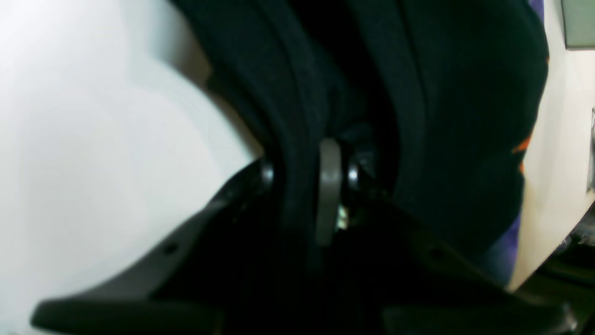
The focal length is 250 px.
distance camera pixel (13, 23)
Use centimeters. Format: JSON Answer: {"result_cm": 8.7}
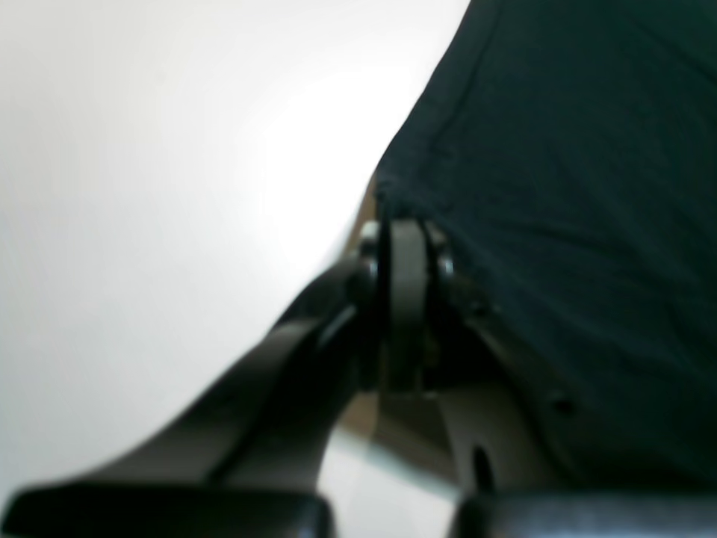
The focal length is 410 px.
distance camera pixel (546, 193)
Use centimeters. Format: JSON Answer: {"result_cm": 23.7}
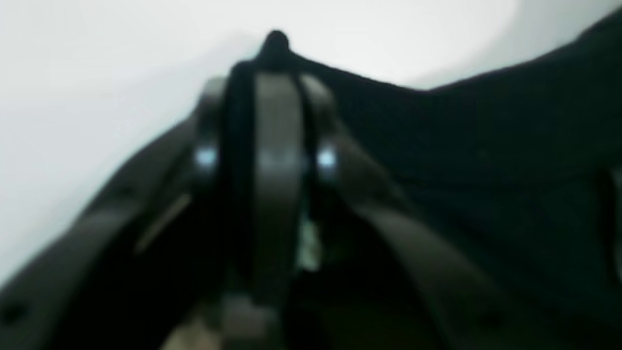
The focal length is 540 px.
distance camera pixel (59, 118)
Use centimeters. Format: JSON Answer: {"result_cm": 11.2}
